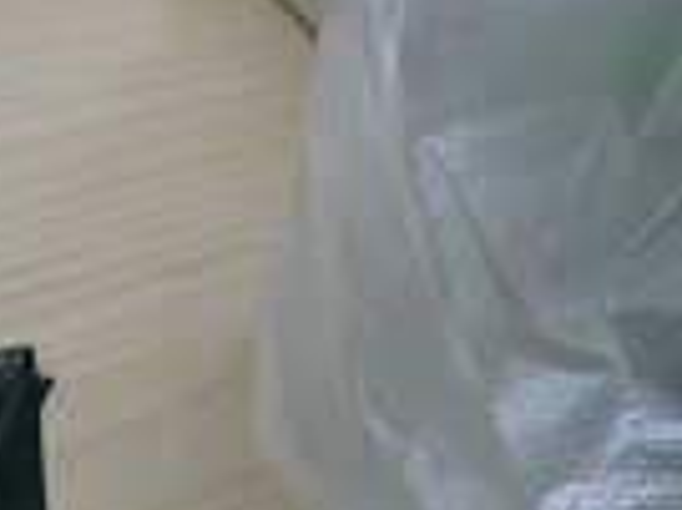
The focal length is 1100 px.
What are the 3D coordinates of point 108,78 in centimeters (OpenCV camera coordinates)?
(-7.0, -5.2, 33.0)

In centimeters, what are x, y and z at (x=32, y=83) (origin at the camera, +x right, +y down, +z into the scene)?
(-9.0, -4.9, 32.0)

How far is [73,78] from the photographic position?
1.071 feet

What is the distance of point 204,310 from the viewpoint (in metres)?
0.262

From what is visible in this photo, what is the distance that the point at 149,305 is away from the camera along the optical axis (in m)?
0.259

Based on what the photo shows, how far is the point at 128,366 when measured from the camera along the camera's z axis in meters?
0.244

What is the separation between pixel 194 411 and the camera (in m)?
0.237

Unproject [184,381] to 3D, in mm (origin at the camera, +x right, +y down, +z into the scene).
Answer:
(-35, 29, 244)

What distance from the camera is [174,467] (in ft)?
0.736

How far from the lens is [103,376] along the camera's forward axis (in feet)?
0.787

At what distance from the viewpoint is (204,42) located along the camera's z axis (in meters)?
0.355

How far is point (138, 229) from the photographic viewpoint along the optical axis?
0.917ft

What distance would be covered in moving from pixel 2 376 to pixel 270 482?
14.0 centimetres
